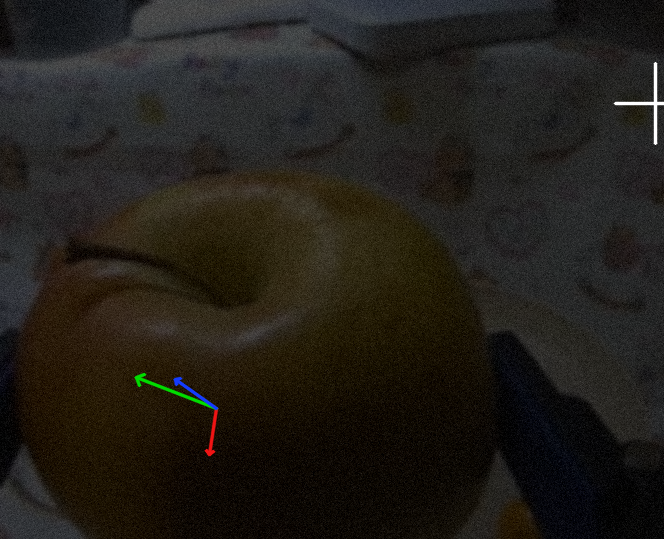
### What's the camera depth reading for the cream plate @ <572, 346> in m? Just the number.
0.268

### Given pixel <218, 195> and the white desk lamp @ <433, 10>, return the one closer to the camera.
pixel <218, 195>

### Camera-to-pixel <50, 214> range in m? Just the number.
0.332

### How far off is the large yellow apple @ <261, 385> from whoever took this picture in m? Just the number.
0.076

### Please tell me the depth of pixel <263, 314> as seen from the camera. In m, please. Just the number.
0.082

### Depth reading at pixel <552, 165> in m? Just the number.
0.290

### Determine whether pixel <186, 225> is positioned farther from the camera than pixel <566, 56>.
No

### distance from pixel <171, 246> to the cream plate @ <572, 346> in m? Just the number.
0.230

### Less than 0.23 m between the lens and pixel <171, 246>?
Yes

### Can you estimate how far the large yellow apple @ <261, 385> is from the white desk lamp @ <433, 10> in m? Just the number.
0.240

